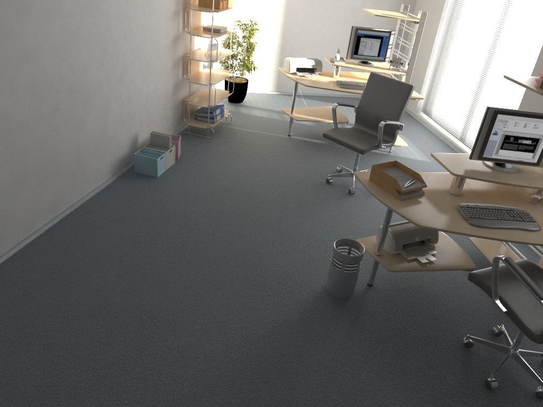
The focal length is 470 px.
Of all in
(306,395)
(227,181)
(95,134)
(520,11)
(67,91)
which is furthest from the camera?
(520,11)

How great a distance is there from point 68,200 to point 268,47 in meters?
4.13

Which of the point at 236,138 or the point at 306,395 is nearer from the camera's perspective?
the point at 306,395

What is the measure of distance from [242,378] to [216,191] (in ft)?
6.97

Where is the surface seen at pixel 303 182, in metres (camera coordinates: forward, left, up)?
(4.74, -0.32, 0.22)

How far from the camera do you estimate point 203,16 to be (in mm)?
5292

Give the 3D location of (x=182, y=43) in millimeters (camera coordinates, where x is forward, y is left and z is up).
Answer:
(5096, 968, 1733)

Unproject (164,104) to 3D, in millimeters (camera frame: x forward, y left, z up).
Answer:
(5034, 1144, 1059)

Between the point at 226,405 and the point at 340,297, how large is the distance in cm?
115

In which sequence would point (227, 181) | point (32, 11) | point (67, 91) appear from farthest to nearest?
point (227, 181) > point (67, 91) > point (32, 11)

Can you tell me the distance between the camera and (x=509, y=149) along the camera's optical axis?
3176mm

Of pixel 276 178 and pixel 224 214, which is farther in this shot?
pixel 276 178

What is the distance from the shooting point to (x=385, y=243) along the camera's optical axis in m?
3.30

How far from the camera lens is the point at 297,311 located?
10.2 ft

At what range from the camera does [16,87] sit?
9.90 ft

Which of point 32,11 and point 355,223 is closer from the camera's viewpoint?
point 32,11

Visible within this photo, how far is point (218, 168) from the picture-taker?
4792 mm

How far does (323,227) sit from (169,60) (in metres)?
2.44

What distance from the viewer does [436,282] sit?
3537 mm

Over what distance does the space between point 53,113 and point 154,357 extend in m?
1.93

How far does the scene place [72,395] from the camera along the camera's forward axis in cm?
240

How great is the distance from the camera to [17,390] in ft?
7.83

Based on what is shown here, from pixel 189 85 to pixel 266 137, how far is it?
3.59 feet
